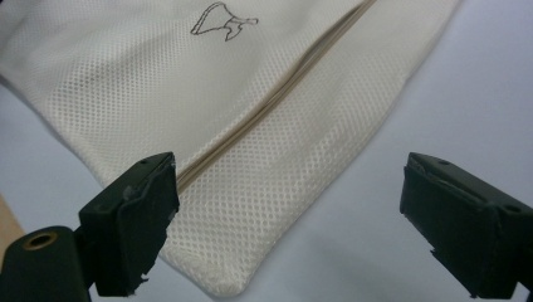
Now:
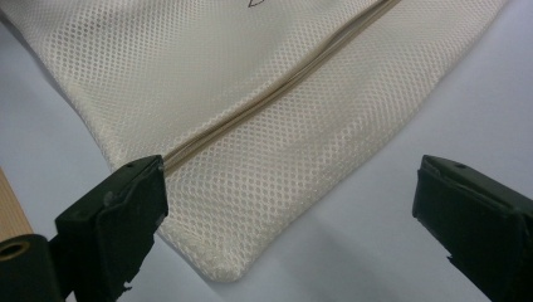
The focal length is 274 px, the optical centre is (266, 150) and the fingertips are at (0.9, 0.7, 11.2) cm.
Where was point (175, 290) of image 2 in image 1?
out of view
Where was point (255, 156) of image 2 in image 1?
[245, 176]
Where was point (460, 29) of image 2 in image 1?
[420, 31]
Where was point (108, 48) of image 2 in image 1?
[103, 97]
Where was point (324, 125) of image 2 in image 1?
[305, 138]
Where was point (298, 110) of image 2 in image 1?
[280, 128]
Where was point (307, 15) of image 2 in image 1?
[278, 41]
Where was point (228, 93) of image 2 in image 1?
[214, 123]
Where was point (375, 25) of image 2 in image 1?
[341, 40]
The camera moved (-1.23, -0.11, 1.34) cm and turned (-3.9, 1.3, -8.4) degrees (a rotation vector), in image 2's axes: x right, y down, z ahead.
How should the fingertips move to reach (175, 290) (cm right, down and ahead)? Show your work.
Match in image 1: out of view, so can't triangulate
Depth by eye ~ 13.1 cm
Right of the camera = (x - centre x) * depth / focal length = (175 - 266) * 13.1 / 274 = -4.4 cm
Down from the camera = (y - centre y) * depth / focal length = (290 - 150) * 13.1 / 274 = 6.7 cm
From the fingertips = (right, down, depth) - fingertips = (-4.4, 6.7, 13.1) - (0.9, 0.7, 11.2) = (-5.3, 6.0, 1.9) cm
Between the fingers? no
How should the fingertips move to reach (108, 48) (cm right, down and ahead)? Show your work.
Match in image 1: (103, 97)
Lens distortion: small
Without the rotation = (103, 97) rotated by (3.9, -1.3, 8.4) degrees = (103, 52)
Disparity in x = 103 - 108 = -5 px, too small to triangulate
Depth by eye ~ 21.8 cm
Right of the camera = (x - centre x) * depth / focal length = (108 - 266) * 21.8 / 274 = -12.6 cm
Down from the camera = (y - centre y) * depth / focal length = (48 - 150) * 21.8 / 274 = -8.1 cm
From the fingertips = (right, down, depth) - fingertips = (-12.6, -8.1, 21.8) - (0.9, 0.7, 11.2) = (-13.5, -8.8, 10.6) cm
Between the fingers? no
